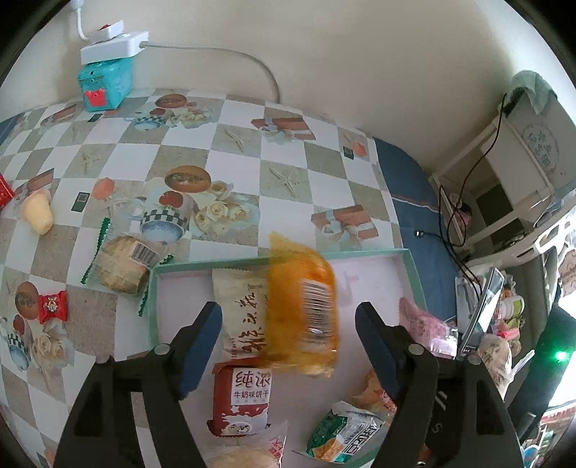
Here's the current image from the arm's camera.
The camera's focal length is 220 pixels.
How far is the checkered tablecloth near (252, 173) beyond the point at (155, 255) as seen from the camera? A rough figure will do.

0.09 m.

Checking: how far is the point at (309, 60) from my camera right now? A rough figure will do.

0.26 m.

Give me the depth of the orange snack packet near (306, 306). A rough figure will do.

0.15 m.

